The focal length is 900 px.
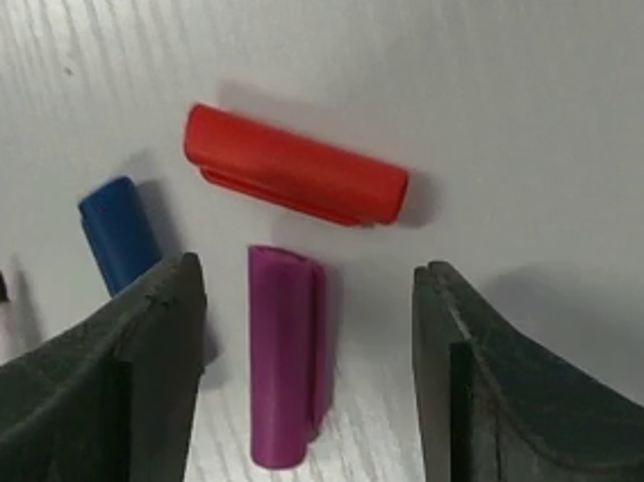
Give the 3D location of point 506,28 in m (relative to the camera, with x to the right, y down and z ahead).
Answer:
(0.032, -0.037, 0.155)

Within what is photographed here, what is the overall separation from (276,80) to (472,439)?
0.327 feet

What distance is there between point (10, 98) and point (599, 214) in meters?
0.119

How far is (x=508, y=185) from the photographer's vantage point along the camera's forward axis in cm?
15.9

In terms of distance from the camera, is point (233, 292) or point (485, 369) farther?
point (233, 292)

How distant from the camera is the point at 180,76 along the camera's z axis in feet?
0.566

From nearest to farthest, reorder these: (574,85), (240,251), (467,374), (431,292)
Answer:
(467,374)
(431,292)
(574,85)
(240,251)

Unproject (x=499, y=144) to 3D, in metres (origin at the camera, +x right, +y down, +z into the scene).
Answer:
(0.032, -0.017, 0.159)

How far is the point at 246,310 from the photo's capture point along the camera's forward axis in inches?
6.98

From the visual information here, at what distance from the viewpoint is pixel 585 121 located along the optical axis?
0.154 meters

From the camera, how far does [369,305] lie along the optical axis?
0.559 feet

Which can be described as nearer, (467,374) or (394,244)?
(467,374)

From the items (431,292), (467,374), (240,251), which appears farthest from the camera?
(240,251)

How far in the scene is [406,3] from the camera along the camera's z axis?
0.520ft

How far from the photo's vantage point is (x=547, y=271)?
6.32 inches

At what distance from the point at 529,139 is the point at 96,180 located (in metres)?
0.086

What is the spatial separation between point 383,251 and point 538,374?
76 mm

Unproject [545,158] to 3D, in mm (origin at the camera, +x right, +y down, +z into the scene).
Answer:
(39, -15, 157)

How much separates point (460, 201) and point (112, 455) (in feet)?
0.284

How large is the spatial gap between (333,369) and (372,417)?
0.012 metres

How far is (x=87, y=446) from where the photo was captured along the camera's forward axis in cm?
8.6

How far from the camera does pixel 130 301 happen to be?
0.402ft

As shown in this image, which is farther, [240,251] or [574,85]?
[240,251]
